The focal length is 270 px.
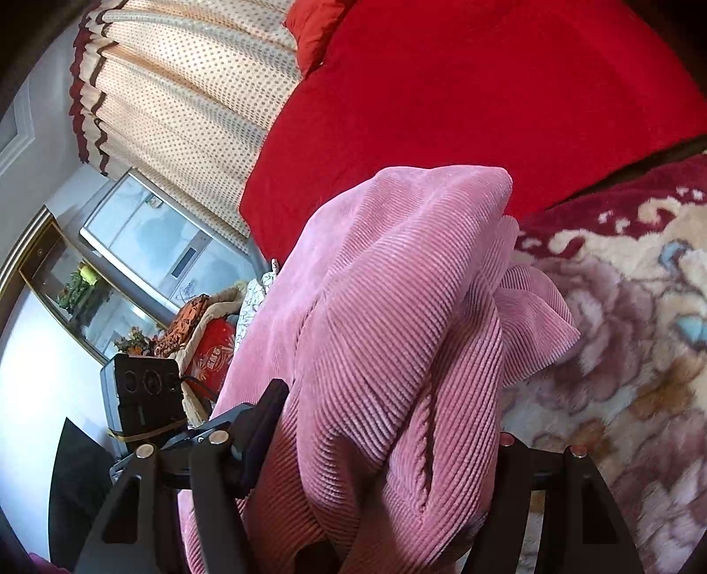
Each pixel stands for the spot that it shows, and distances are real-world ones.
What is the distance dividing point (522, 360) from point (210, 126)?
48.82 inches

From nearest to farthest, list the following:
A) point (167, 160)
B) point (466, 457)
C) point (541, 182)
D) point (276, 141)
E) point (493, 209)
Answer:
point (466, 457) < point (493, 209) < point (541, 182) < point (276, 141) < point (167, 160)

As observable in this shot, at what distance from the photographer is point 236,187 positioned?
1.055 metres

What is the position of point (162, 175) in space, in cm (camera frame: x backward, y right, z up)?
(-105.3, -106.3, 73.7)

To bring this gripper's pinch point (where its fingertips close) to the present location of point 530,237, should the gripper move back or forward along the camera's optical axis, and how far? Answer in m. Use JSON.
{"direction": "forward", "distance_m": 0.111}

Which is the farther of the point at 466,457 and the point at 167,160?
the point at 167,160

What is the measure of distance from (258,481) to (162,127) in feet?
4.750

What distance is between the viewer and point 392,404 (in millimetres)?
73

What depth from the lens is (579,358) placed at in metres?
0.137

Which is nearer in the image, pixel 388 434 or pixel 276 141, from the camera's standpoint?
pixel 388 434

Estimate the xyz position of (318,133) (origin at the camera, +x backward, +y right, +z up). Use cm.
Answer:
(-49.9, -8.7, 39.1)

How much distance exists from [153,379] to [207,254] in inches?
50.98

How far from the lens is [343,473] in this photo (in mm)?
71

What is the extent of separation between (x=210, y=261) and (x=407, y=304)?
1456mm

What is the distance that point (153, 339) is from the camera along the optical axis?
4.313 feet

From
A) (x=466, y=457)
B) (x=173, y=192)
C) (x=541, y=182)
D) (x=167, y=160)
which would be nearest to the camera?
(x=466, y=457)

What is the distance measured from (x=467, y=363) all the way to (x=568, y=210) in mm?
274

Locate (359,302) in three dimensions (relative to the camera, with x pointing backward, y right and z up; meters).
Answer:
(-0.081, 0.000, 0.002)

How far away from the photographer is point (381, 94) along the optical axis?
357 mm

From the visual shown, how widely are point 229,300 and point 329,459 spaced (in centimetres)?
110.1

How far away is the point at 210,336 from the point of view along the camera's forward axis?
0.887 meters

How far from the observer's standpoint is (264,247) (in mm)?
909

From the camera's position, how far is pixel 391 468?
0.073 meters

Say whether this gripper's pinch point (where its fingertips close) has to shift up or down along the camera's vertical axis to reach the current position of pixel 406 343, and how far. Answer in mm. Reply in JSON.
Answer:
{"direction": "up", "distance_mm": 27}

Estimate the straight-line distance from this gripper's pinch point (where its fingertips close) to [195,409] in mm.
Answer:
905

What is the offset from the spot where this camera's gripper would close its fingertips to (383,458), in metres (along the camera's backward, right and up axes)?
(0.056, 0.006, -0.008)

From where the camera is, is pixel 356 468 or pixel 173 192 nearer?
pixel 356 468
